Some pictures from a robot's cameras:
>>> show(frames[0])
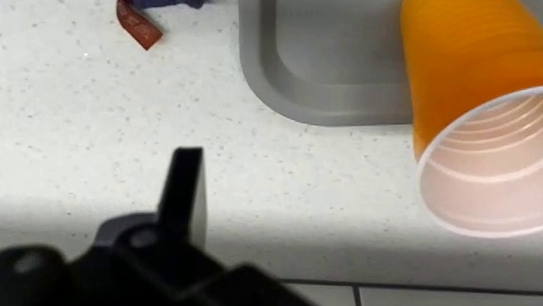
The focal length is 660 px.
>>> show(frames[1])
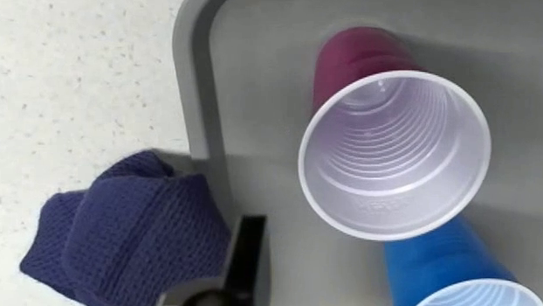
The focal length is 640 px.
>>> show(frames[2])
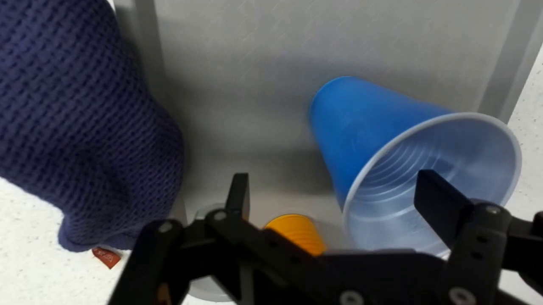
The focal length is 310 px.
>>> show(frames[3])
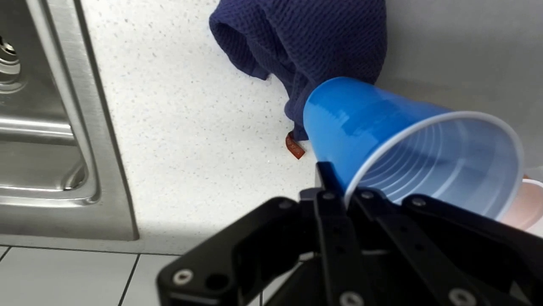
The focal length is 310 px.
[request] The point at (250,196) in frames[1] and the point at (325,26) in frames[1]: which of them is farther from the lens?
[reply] That would be the point at (250,196) in frames[1].
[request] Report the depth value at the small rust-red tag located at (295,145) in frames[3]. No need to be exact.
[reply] The depth is 37 cm.
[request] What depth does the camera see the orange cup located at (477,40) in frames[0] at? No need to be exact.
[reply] 28 cm or so.
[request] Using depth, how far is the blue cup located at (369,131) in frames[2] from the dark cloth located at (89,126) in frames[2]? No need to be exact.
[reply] About 14 cm apart.
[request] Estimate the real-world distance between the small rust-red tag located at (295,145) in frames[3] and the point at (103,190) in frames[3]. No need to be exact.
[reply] Looks like 27 cm.
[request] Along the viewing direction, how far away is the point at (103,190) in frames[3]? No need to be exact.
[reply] 42 cm or so.
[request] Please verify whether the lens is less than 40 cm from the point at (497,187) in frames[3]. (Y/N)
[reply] Y
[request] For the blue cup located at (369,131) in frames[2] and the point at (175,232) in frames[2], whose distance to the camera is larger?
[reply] The blue cup located at (369,131) in frames[2] is more distant.
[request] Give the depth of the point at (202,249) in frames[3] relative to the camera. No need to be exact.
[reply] The point at (202,249) in frames[3] sits about 9 cm away.
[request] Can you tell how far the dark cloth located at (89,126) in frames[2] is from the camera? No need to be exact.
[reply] Looks like 15 cm.
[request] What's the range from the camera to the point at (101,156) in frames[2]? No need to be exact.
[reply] The point at (101,156) in frames[2] sits about 17 cm away.
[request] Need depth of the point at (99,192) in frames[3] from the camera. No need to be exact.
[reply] The camera is 42 cm from the point at (99,192) in frames[3].
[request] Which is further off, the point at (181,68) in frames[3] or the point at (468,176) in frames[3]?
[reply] That's the point at (181,68) in frames[3].
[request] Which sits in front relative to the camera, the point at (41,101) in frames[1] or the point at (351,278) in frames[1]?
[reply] The point at (41,101) in frames[1] sits closer.
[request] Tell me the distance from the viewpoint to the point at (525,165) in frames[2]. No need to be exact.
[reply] The camera is 33 cm from the point at (525,165) in frames[2].
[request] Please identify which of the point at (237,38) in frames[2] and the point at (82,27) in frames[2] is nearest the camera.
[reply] That would be the point at (82,27) in frames[2].
